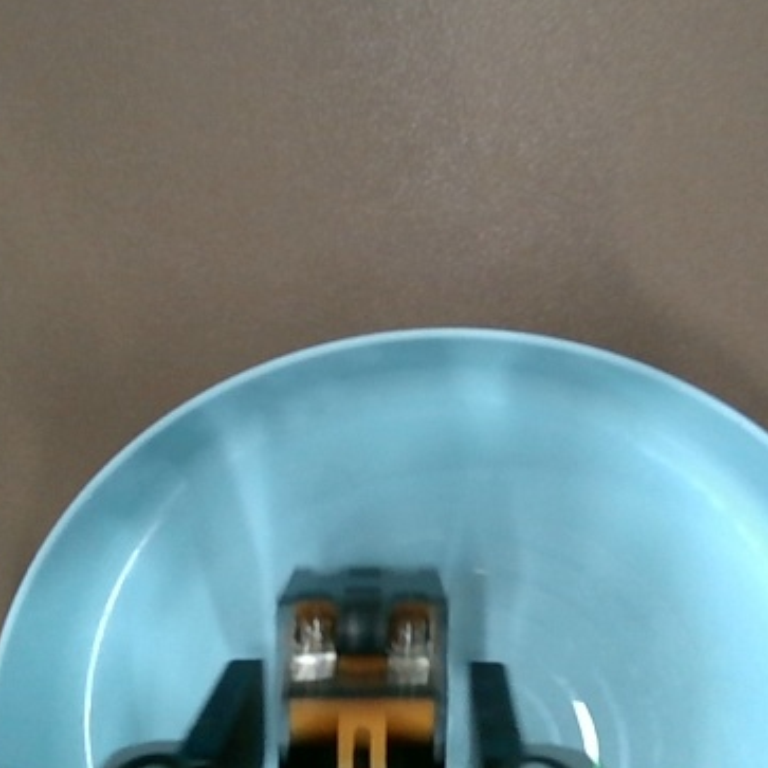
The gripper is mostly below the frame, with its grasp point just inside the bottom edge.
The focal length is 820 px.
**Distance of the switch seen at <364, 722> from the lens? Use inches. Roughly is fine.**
5 in

